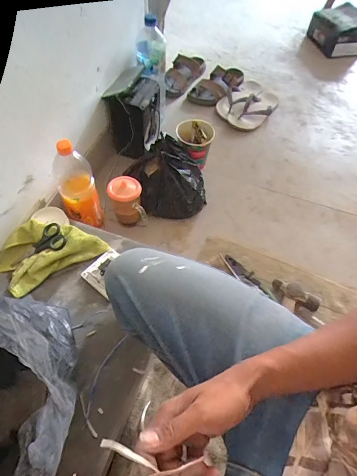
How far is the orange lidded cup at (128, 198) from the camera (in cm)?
82.8
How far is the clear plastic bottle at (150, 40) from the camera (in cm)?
90.8
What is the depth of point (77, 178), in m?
0.728
